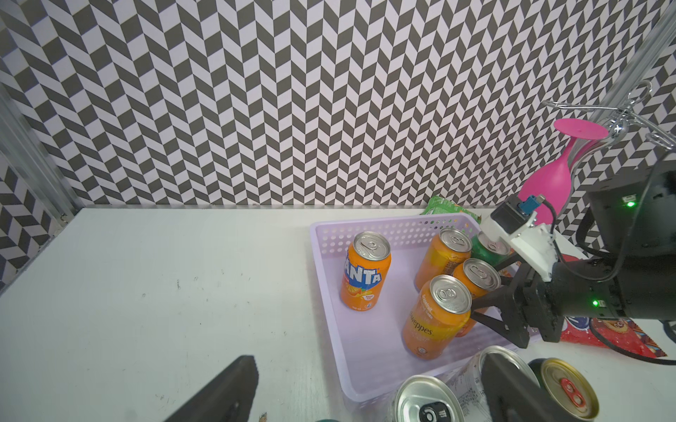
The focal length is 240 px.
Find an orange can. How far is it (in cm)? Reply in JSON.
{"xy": [449, 249], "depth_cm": 36.7}
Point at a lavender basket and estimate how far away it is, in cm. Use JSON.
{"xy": [376, 362], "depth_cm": 33.8}
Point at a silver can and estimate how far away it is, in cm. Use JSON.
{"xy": [463, 381], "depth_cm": 23.3}
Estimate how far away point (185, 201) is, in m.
0.506
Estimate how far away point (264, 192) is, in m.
0.533
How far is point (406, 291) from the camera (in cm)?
43.9
